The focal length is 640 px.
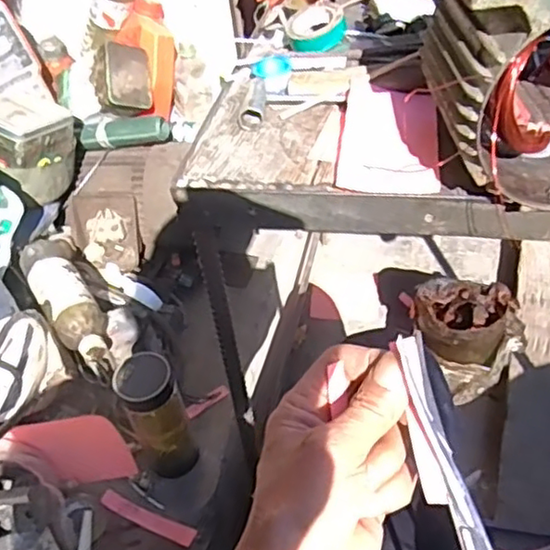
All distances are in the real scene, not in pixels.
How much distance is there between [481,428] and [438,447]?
2.626 feet

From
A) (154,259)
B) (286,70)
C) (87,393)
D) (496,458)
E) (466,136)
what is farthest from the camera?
(154,259)

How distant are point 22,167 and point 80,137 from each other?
0.149m

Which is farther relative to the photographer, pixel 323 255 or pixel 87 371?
pixel 323 255

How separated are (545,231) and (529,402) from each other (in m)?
0.580

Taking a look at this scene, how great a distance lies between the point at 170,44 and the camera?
3.373 feet

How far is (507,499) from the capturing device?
0.876m

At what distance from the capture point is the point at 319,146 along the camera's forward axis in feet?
1.887

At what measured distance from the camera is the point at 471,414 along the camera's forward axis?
1.082 meters

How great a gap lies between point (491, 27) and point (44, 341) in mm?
611

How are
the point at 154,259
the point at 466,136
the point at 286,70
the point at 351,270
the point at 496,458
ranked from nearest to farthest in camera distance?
the point at 466,136 < the point at 286,70 < the point at 496,458 < the point at 154,259 < the point at 351,270

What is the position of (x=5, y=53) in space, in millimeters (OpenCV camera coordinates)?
(-435, -357, 1027)

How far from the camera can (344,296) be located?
1290mm

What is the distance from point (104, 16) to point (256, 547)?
0.961 meters

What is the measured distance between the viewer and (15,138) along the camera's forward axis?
2.935 ft

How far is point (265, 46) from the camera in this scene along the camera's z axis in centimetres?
74.4

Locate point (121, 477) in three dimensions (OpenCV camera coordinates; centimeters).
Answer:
(-19.5, 25.7, 81.8)

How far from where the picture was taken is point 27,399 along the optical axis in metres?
0.751

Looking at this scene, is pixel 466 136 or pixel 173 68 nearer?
pixel 466 136

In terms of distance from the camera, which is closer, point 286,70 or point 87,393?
point 286,70

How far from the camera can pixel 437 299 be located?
3.462 feet

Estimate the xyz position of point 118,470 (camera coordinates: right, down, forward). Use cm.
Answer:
(-19.9, 24.8, 81.4)

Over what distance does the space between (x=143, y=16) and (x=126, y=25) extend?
0.114 feet
